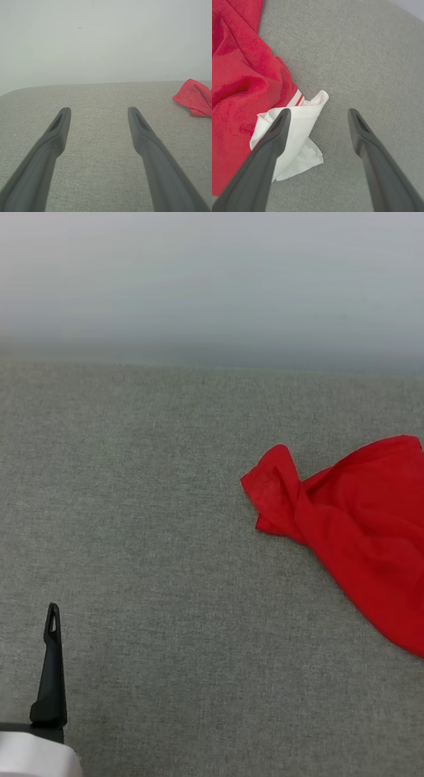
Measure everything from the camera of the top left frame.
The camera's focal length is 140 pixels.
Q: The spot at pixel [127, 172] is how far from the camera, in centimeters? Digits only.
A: 21
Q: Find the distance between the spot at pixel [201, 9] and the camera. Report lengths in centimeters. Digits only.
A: 51
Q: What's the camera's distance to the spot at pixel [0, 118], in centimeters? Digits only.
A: 34
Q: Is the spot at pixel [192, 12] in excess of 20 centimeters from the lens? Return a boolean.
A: True
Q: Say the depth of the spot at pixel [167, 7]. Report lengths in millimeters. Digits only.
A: 510
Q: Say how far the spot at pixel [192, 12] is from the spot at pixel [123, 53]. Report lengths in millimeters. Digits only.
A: 295
